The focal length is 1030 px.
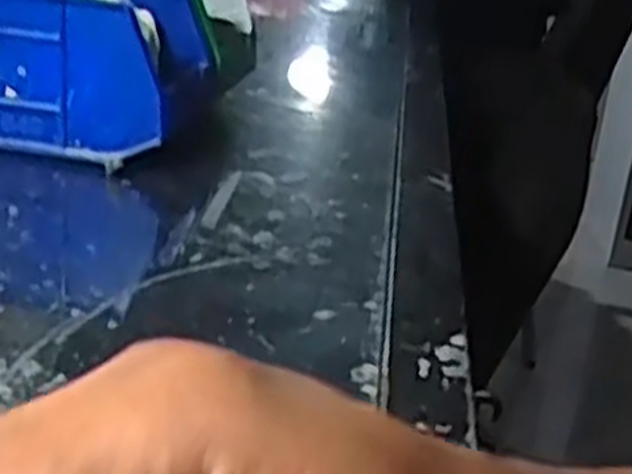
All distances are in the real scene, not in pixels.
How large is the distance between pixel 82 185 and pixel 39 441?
1.377ft

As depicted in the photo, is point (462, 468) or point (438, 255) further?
point (438, 255)

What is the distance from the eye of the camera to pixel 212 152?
1.838 ft

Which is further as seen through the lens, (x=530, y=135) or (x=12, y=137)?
(x=530, y=135)

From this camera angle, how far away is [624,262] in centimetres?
283.8

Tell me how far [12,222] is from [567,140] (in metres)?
0.757

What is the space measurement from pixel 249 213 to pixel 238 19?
9.08 inches

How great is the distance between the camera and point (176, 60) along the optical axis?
1.998ft

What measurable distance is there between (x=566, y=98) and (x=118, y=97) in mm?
659

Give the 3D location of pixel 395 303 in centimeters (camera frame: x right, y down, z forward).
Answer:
(3.4, 2.8, 43.1)

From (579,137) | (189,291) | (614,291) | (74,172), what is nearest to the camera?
(189,291)

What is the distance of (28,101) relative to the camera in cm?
55.1

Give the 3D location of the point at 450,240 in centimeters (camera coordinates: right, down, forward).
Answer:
(6.7, 0.2, 51.5)

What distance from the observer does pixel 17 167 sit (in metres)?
0.558

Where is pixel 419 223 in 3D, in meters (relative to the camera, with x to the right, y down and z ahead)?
(0.054, -0.007, 0.539)

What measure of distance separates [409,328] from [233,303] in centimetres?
7.1

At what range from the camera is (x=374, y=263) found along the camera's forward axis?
46.4 cm

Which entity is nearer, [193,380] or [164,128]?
[193,380]

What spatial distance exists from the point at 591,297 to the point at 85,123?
7.470 ft

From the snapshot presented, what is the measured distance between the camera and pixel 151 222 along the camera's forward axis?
1.752 feet

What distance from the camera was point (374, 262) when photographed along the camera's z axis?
46.5 centimetres

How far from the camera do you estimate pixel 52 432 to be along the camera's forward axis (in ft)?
0.462

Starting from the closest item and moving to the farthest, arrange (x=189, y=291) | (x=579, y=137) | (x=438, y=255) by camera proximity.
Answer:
(x=189, y=291), (x=438, y=255), (x=579, y=137)
